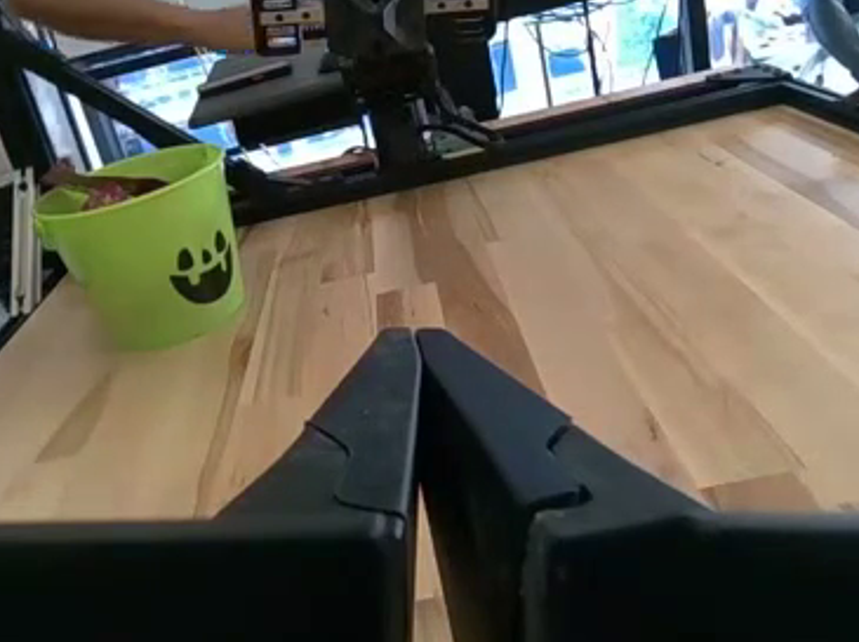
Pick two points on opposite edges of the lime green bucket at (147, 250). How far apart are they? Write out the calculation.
Physical size ≈ 11.5 cm
Edges: (71, 271), (231, 231)
Size in the image = √((231 - 71)² + (271 - 231)²) = 165 px
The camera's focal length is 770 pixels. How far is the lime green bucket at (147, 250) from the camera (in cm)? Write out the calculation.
Distance from the camera = focal length × physical size / size in the image = 770 × 11.5 / 165 = 53.7 cm
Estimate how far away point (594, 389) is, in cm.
39.1
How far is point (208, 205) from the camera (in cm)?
54.3
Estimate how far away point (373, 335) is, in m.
0.499
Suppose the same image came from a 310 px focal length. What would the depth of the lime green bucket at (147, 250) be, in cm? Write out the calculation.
Distance from the camera = focal length × physical size / size in the image = 310 × 11.5 / 165 = 21.6 cm
